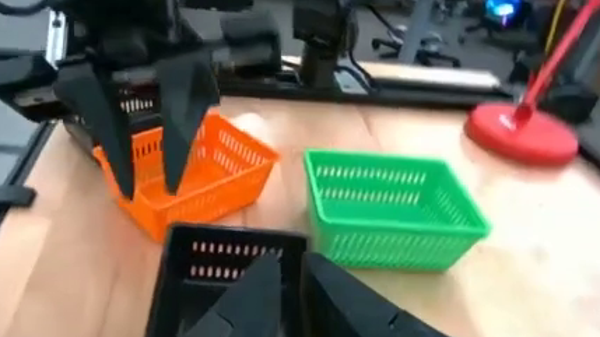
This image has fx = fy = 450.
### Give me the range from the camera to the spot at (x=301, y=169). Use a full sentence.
From the viewpoint of this photo, the spot at (x=301, y=169) is 53.8 cm away.

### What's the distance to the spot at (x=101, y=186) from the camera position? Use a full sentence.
In camera coordinates, the spot at (x=101, y=186) has a depth of 44.9 cm.

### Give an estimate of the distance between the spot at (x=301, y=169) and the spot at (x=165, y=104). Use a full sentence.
The segment joining the spot at (x=301, y=169) and the spot at (x=165, y=104) has a length of 29.2 cm.

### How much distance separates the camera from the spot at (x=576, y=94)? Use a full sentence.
Seen from the camera, the spot at (x=576, y=94) lies at a depth of 271.1 cm.

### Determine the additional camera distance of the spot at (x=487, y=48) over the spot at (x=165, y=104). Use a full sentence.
Depth-wise, the spot at (x=487, y=48) exceeds the spot at (x=165, y=104) by 351.4 cm.

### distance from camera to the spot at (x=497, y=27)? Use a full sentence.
The camera sees the spot at (x=497, y=27) at a depth of 381.0 cm.

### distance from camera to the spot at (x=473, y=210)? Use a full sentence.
The spot at (x=473, y=210) sits 42.2 cm from the camera.

